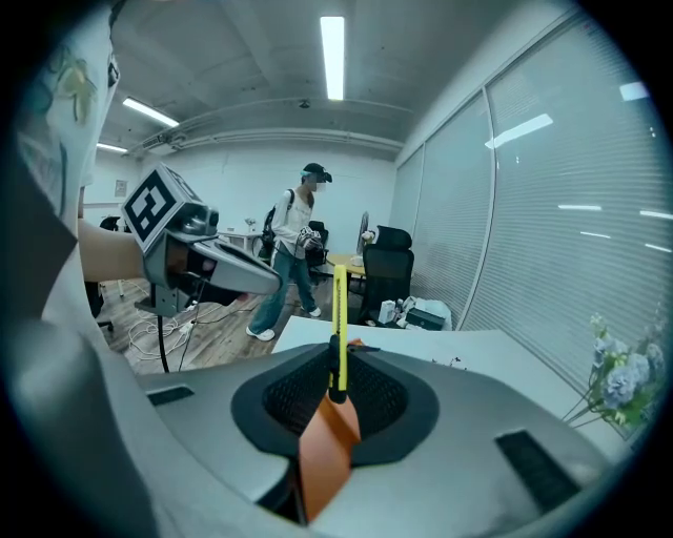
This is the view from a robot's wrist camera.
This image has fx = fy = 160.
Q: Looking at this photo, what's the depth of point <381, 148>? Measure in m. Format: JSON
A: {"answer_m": 2.56}
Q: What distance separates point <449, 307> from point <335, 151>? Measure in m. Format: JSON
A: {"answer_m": 3.31}
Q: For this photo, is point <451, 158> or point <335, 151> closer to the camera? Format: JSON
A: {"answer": "point <451, 158>"}
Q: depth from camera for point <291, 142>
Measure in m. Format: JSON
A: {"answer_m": 2.76}
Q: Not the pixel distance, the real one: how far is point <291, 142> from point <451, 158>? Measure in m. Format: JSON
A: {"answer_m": 3.06}
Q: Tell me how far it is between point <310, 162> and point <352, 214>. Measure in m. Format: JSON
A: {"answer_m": 1.40}
